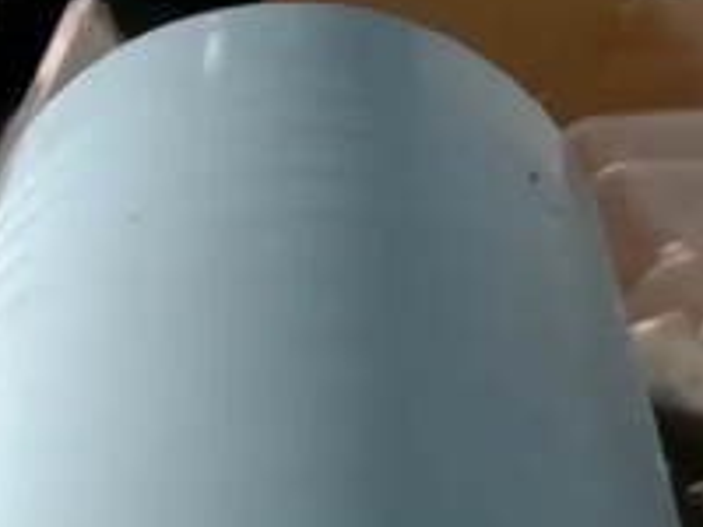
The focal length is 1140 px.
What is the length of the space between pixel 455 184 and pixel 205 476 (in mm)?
38

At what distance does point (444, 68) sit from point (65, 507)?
5.9 cm

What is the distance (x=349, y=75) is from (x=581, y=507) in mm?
46

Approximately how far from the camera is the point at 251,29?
11.0cm

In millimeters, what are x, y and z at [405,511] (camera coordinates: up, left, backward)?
(-15, -3, -70)

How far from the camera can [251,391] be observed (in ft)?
0.249

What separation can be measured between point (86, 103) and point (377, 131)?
2.9cm

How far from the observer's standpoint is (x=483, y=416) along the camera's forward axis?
0.079m

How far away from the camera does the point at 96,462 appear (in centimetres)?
7.3

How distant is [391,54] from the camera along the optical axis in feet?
0.358

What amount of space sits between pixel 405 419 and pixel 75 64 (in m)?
0.111

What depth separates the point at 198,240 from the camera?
88 mm

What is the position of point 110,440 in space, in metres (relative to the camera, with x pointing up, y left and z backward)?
(-0.012, 0.016, -0.074)

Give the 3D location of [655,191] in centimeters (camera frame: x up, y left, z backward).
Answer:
(3.9, -17.3, -68.4)

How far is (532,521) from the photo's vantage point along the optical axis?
0.073 m

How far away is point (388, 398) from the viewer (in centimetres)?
7.7

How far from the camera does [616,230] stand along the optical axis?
70.8 cm
